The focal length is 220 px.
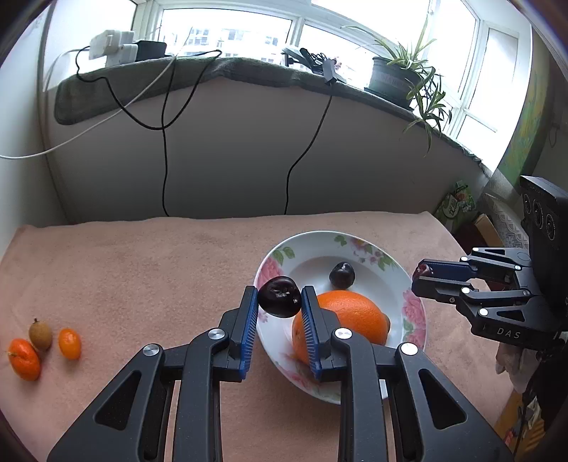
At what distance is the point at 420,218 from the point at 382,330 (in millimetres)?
371

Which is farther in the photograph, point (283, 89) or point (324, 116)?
point (324, 116)

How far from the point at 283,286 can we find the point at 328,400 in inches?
3.57

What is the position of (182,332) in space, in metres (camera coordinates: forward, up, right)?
(0.159, -0.082, -0.083)

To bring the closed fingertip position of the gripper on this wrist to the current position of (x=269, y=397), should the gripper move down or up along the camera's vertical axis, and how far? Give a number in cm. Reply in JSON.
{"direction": "down", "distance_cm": 9.0}

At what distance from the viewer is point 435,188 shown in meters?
0.617

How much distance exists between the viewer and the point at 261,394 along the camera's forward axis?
13.7cm

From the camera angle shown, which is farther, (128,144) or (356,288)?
(128,144)

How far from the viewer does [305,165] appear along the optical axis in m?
0.411

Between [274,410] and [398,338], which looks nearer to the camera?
[274,410]

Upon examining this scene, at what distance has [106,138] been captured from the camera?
249mm

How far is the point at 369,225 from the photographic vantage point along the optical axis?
0.330 metres

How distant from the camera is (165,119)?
27.1 centimetres

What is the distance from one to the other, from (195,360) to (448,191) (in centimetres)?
94.6

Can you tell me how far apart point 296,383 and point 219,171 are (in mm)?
342

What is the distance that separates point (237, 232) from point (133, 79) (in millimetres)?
289

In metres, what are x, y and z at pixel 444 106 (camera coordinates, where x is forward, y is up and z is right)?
(0.266, 0.245, 0.310)

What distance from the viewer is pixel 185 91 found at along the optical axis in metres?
0.252

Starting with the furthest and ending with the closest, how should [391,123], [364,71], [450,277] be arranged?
[364,71] > [391,123] > [450,277]

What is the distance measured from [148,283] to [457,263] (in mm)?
293

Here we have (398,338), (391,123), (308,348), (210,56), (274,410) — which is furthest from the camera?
(391,123)

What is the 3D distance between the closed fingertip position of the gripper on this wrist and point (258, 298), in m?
0.019

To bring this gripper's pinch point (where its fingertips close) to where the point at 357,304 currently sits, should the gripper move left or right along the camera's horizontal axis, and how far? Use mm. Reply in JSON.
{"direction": "right", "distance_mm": 54}

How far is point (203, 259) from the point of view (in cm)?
21.8

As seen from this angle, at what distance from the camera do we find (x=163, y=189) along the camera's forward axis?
34.5 cm

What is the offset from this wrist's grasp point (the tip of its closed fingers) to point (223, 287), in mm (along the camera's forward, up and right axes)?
(70, -14, -54)

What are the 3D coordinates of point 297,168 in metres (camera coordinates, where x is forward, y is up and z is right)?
(0.410, 0.132, 0.035)
